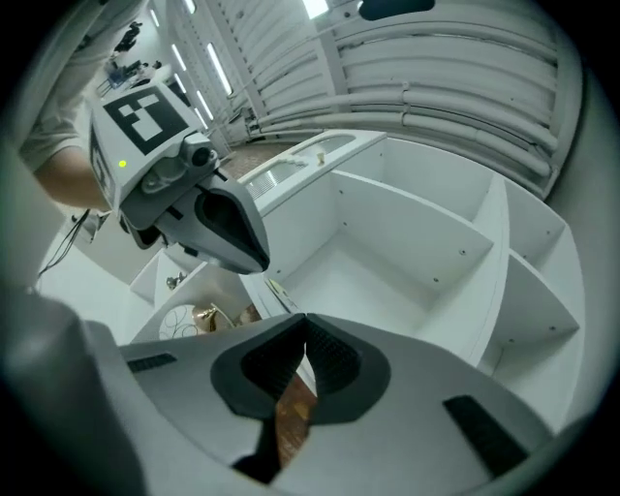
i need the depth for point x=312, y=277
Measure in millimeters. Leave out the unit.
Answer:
461
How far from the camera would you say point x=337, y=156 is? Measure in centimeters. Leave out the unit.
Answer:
37.1
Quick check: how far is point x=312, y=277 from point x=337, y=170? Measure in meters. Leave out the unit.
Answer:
0.332
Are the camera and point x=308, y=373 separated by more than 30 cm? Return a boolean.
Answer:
false
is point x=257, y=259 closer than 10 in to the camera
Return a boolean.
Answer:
true
